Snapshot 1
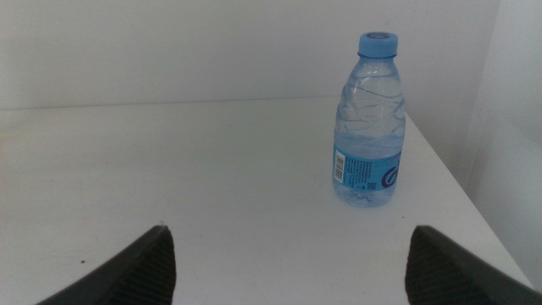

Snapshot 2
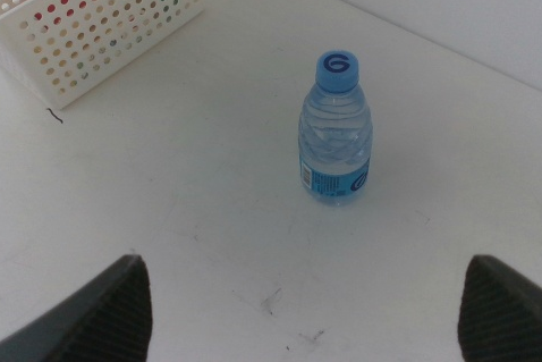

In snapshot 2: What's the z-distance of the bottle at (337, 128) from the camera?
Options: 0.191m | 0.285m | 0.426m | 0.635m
0.426m
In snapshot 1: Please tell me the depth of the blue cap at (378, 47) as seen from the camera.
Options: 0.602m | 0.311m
0.311m
